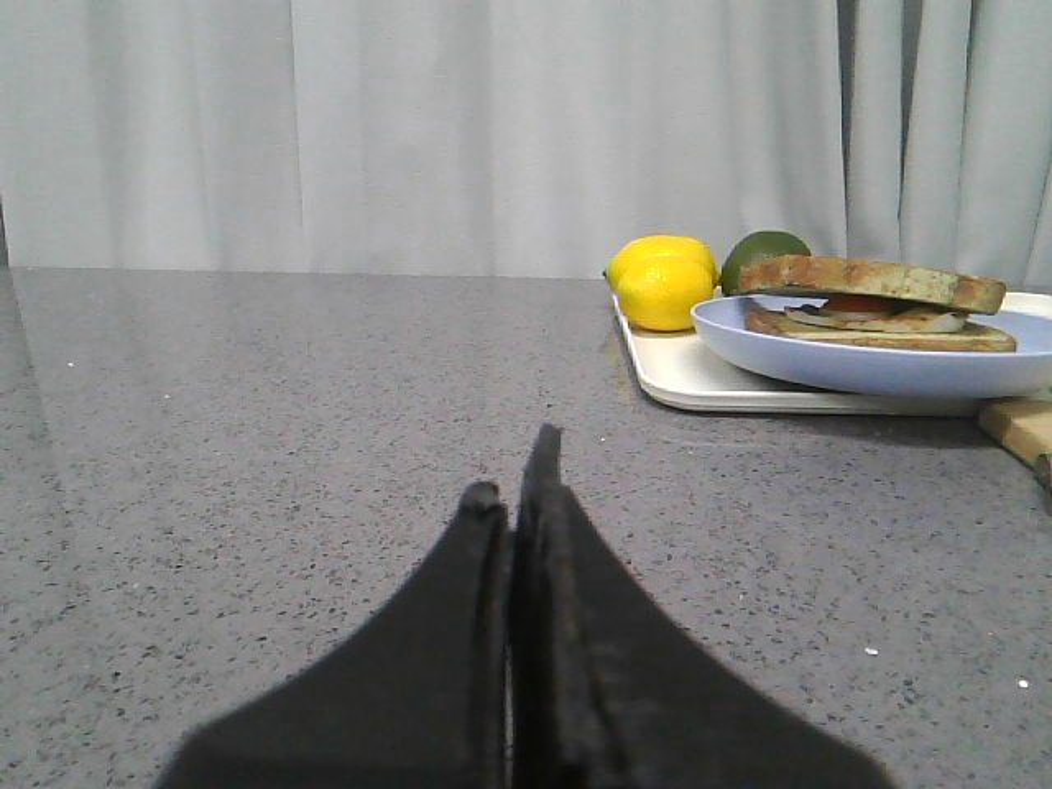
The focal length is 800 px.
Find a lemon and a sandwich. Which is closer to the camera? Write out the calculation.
Lemon: at (659, 291), depth ≈ 57.5 cm
Sandwich: at (881, 304), depth ≈ 49.1 cm
Comparison: 49.1 < 57.5
Closer: sandwich
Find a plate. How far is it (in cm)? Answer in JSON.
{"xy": [845, 369], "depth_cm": 40.8}
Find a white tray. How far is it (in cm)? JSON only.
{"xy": [681, 373], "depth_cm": 51.3}
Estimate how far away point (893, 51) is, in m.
0.720
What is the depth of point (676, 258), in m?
0.603
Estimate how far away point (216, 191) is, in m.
0.764
